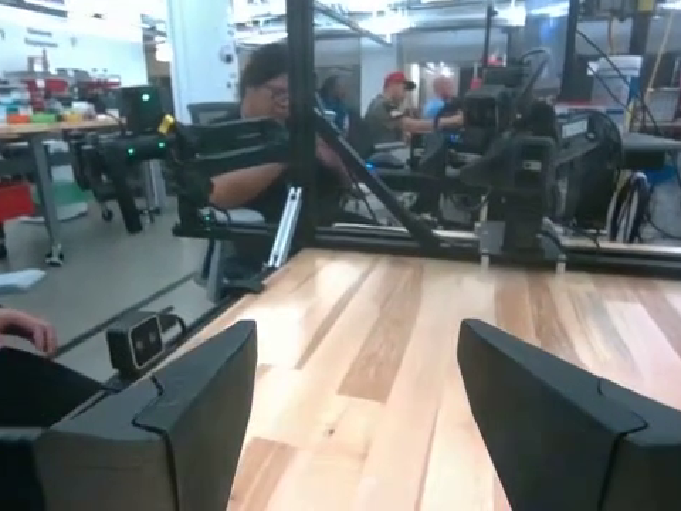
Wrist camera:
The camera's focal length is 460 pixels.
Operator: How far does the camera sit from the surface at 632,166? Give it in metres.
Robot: about 1.23 m
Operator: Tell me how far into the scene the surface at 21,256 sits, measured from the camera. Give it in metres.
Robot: about 3.22 m
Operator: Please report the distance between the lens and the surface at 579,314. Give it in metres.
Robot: about 0.57 m
